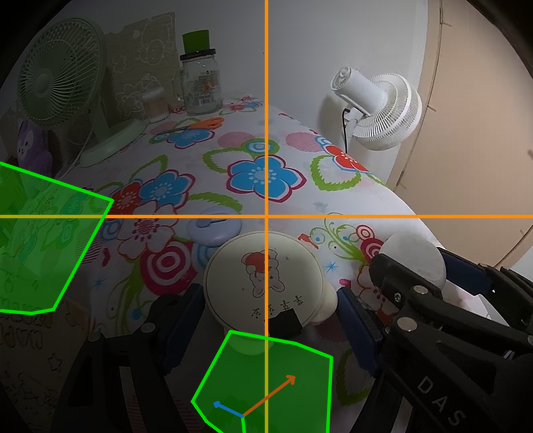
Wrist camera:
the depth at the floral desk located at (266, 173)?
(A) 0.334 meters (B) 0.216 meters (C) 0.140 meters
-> B
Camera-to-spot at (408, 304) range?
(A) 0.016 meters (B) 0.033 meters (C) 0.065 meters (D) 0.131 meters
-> C
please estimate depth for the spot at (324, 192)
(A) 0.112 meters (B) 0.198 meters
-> B
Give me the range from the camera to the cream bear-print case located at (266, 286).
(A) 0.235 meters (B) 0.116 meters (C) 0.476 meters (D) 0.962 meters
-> B
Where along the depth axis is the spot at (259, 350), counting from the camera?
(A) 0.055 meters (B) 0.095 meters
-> B
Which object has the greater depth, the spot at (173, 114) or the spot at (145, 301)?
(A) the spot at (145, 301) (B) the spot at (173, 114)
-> B
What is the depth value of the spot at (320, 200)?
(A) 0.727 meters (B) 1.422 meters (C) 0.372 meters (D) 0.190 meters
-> D
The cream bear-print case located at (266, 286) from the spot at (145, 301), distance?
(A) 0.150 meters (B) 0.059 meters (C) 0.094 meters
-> C
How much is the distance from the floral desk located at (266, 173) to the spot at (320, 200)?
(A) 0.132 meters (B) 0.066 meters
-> B
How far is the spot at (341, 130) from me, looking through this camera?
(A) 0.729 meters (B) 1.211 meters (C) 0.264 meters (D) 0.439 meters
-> A
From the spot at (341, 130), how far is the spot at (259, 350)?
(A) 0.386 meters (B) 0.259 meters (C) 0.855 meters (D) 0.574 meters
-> C
